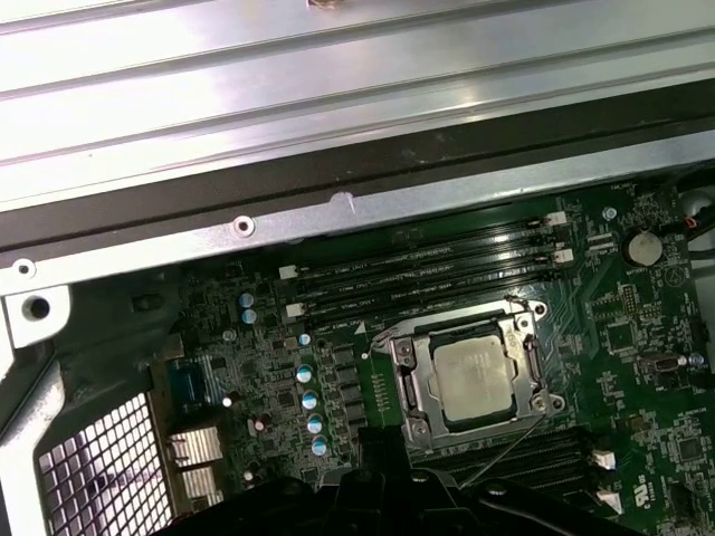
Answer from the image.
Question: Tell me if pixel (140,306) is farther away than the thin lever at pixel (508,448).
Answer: no

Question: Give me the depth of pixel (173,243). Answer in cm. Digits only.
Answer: 9.9

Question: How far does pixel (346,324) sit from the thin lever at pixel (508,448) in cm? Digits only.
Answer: 11.7

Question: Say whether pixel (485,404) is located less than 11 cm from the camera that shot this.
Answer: no

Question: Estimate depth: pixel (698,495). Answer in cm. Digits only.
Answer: 26.0

